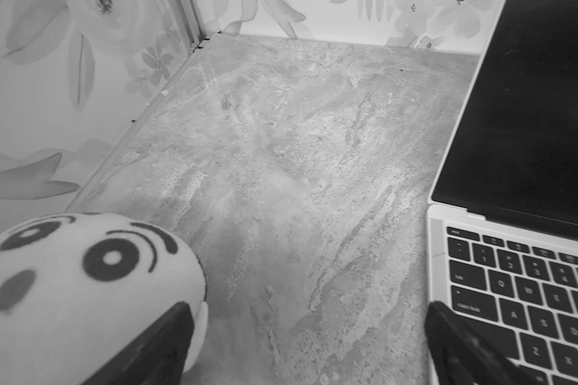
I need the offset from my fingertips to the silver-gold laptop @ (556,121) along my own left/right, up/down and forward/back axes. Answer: 0.178 m to the right, 0.039 m up and 0.111 m forward from the fingertips.
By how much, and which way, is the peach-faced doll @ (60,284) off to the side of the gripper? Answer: Probably 0.112 m to the left.
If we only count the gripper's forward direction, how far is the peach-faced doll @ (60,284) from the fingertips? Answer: About 0.014 m, forward only.
